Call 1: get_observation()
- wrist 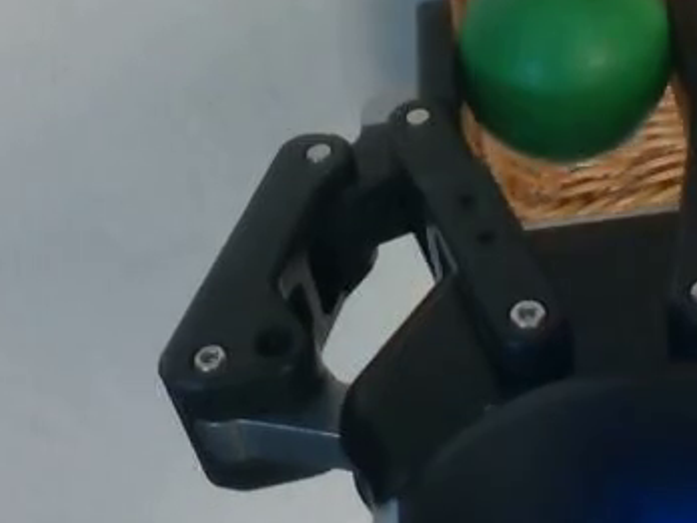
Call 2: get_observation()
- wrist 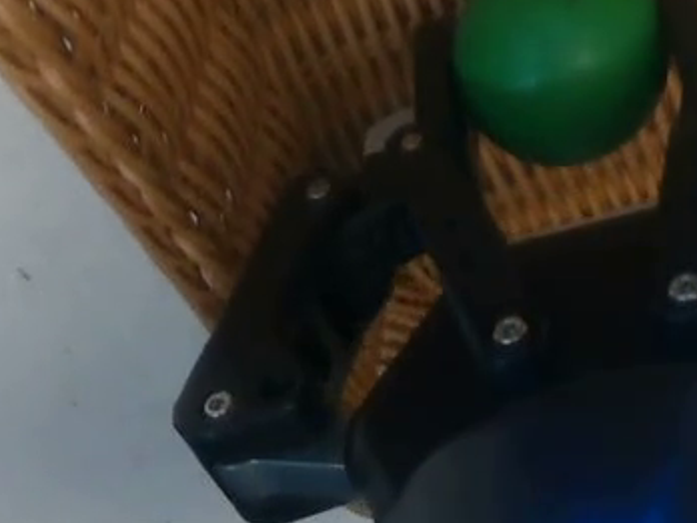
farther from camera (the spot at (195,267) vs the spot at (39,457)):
the spot at (39,457)
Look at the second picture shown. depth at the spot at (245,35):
28.5 centimeters
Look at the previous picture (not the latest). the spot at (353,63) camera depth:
43.7 centimeters
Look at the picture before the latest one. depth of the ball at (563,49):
19.0 centimeters
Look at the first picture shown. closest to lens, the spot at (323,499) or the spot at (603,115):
the spot at (603,115)
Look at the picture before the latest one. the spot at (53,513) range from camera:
61.8 centimeters
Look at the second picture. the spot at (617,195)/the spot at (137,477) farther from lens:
the spot at (137,477)
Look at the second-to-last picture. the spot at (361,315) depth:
52.4 centimeters
